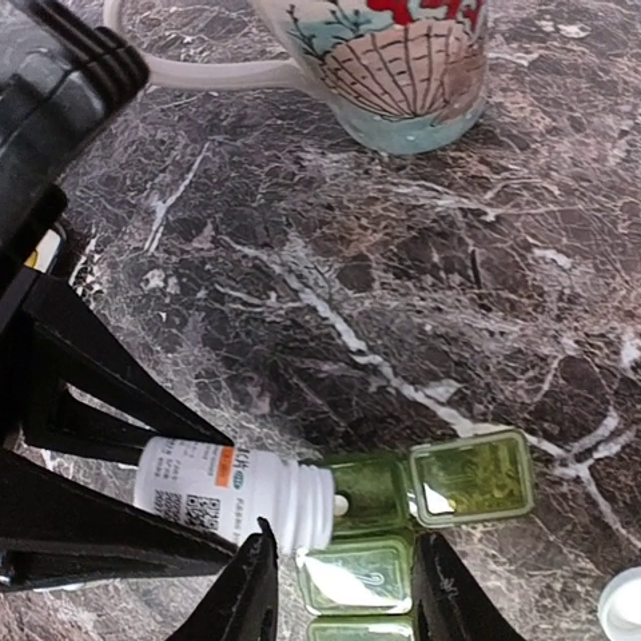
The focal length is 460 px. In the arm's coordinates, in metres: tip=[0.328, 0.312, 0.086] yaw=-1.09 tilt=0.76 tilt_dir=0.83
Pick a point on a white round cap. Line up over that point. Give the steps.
White round cap: pixel (638, 604)
Going straight down, the gripper lands at: (395, 515)
Gap right in the picture: about 0.088 m
Gap up in the picture: about -0.040 m
Picture right, in the arm's axes = (cos(yaw), sin(yaw)) = (cos(-1.09), sin(-1.09)) = (0.462, -0.887)
Picture up, in the arm's axes = (-sin(yaw), cos(yaw)) = (0.887, 0.462)
Move = gap right * picture right + gap up * picture up = 0.088 * (0.462, -0.887) + (-0.040) * (0.887, 0.462) = (0.005, -0.097) m
Target = tip + move = (0.328, 0.312) + (0.005, -0.097) = (0.333, 0.215) m
Distance to move = sqrt(0.005^2 + (-0.097)^2) = 0.097 m
Lined up to begin with (within 0.02 m)? 0.097 >= 0.02, so no
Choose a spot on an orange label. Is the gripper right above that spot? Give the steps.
Orange label: pixel (226, 464)
Going straight down, the gripper lands at: (395, 515)
Gap right in the picture: about -0.037 m
Gap up in the picture: about 0.019 m
Picture right, in the arm's axes = (cos(yaw), sin(yaw)) = (cos(-1.09), sin(-1.09)) = (0.462, -0.887)
Picture up, in the arm's axes = (-sin(yaw), cos(yaw)) = (0.887, 0.462)
Move = gap right * picture right + gap up * picture up = -0.037 * (0.462, -0.887) + 0.019 * (0.887, 0.462) = (0.000, 0.042) m
Target = tip + move = (0.328, 0.312) + (0.000, 0.042) = (0.328, 0.354) m
Distance to move = sqrt(0.000^2 + 0.042^2) = 0.042 m
Lined up (within 0.02 m)? 0.042 >= 0.02, so no
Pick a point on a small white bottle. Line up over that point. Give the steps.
Small white bottle: pixel (214, 488)
Going straight down, the gripper lands at: (395, 515)
Gap right in the picture: about -0.038 m
Gap up in the picture: about 0.013 m
Picture right, in the arm's axes = (cos(yaw), sin(yaw)) = (cos(-1.09), sin(-1.09)) = (0.462, -0.887)
Picture up, in the arm's axes = (-sin(yaw), cos(yaw)) = (0.887, 0.462)
Move = gap right * picture right + gap up * picture up = -0.038 * (0.462, -0.887) + 0.013 * (0.887, 0.462) = (-0.006, 0.040) m
Target = tip + move = (0.328, 0.312) + (-0.006, 0.040) = (0.322, 0.352) m
Distance to move = sqrt((-0.006)^2 + 0.040^2) = 0.040 m
Lined up to begin with (within 0.02 m)? 0.040 >= 0.02, so no
